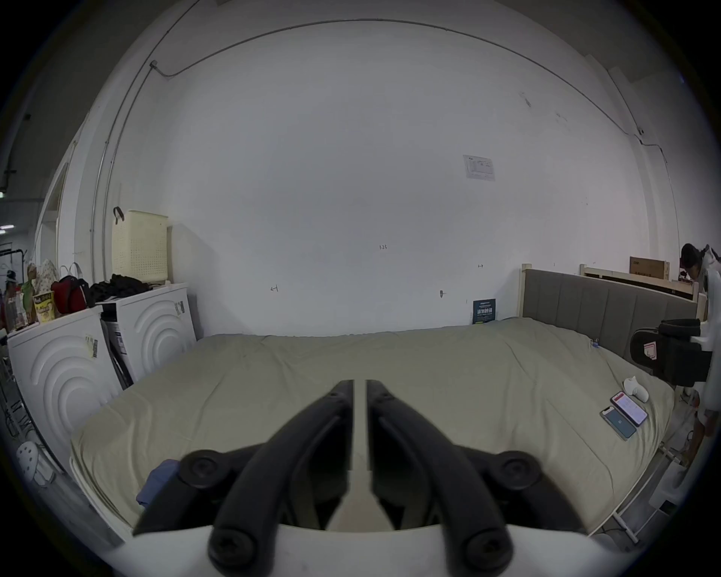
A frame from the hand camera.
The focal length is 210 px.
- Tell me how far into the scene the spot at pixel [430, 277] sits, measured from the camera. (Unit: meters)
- Approximately 1.196 meters.
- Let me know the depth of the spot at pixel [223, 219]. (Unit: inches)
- Approximately 44.3 inches.
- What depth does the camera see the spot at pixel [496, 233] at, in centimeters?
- Approximately 116.2 centimeters.
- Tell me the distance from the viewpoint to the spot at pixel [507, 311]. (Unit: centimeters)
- Approximately 123.4 centimeters.
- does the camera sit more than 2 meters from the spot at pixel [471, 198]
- No.
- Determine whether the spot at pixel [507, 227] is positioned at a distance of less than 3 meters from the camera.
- Yes.
